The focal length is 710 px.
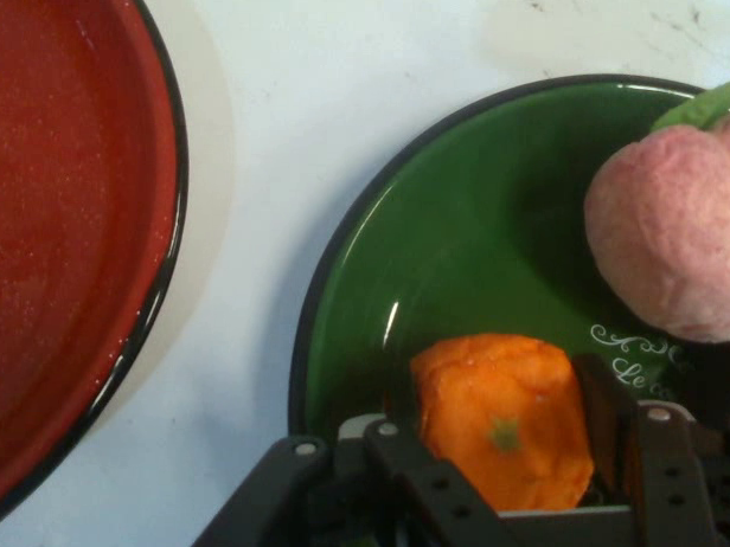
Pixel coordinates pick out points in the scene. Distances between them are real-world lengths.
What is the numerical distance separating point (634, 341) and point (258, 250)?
0.13 metres

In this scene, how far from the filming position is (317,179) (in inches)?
10.03

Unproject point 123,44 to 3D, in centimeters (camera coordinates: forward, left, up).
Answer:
(22.5, 7.5, 7.1)

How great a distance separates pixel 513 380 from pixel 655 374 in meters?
0.10

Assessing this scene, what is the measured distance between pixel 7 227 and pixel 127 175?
42mm

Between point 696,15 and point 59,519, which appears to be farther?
point 696,15

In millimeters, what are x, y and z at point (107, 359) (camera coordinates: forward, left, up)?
(193, 69, -23)

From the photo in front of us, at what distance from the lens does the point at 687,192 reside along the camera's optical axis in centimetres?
20.4

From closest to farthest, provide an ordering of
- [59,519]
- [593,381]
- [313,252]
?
[593,381] < [59,519] < [313,252]

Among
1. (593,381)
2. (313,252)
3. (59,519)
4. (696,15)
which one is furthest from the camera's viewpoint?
(696,15)

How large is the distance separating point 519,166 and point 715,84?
0.337ft

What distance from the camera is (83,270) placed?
0.23 metres

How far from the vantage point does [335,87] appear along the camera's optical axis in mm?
266

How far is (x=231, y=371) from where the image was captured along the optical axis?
232 millimetres

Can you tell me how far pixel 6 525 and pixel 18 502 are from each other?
0.117ft

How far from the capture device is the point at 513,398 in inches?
6.82

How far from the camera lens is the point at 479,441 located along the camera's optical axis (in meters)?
0.17

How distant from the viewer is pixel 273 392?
23.2 cm

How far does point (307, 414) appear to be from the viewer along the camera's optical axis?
20.2cm

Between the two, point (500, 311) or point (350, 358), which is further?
point (500, 311)

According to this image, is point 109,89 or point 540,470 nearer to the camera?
point 540,470

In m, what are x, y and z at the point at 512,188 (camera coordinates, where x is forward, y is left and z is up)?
(0.255, -0.052, 0.030)

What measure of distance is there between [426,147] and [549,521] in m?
0.14
